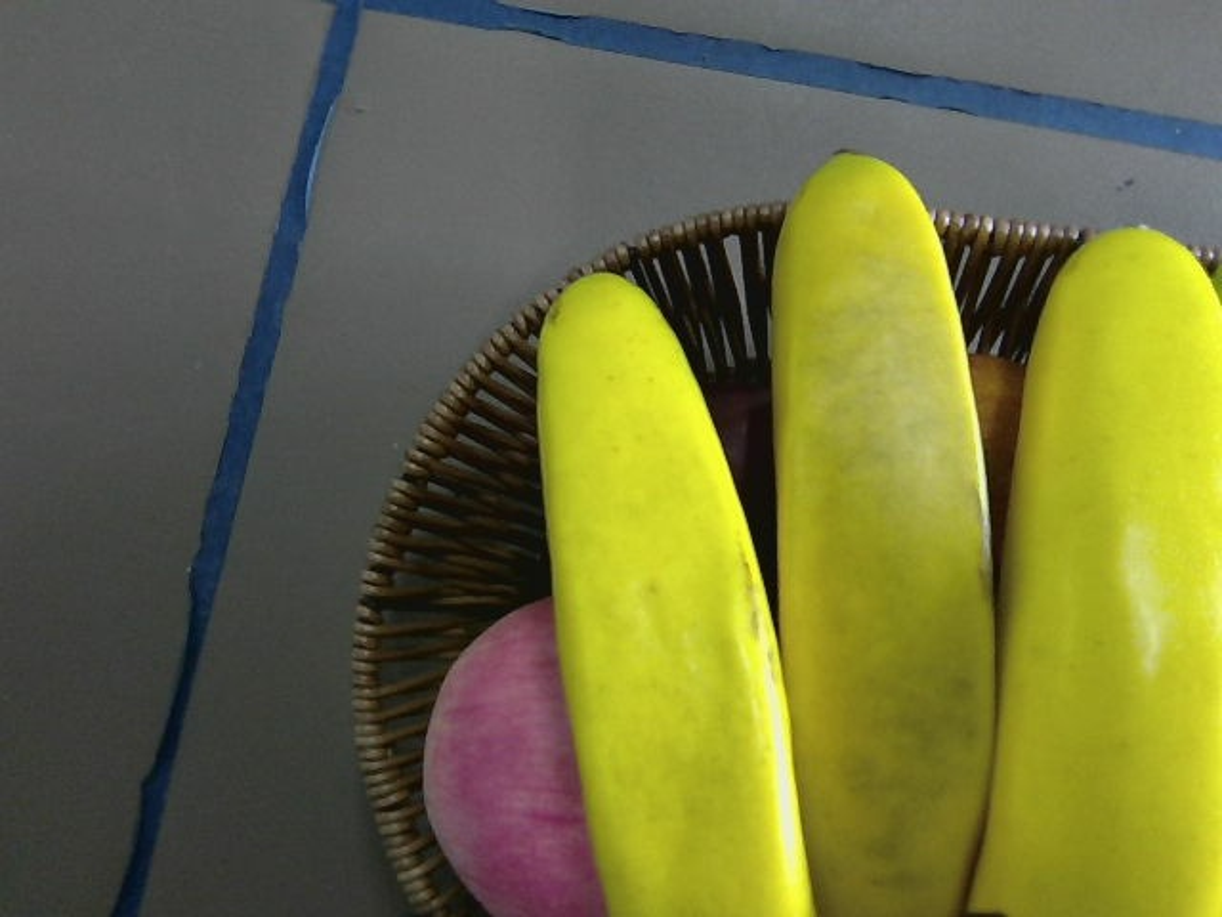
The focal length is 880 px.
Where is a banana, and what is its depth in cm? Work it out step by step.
Pixel: (617, 568)
Edges: (558, 618), (763, 585)
Size in pixels = √((763 − 558)² + (618 − 585)²) = 208 px
Actual size ≈ 3.7 cm
Depth = focal length × actual size ÷ size in pixels = 880 × 3.7 ÷ 208 = 15.7 cm
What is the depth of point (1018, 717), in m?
0.151
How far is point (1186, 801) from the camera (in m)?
0.135
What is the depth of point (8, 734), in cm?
27.8
